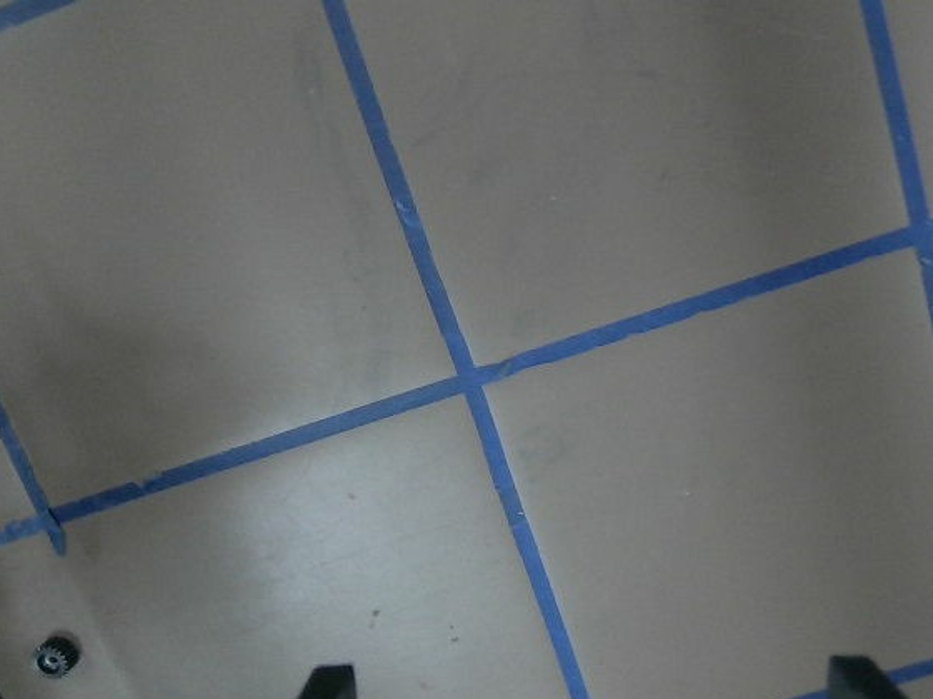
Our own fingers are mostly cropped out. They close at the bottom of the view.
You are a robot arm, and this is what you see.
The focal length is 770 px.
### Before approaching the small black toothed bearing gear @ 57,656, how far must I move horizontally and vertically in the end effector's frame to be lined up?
28.4 centimetres left / 12.1 centimetres down

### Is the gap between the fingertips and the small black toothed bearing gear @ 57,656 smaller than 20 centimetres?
nope

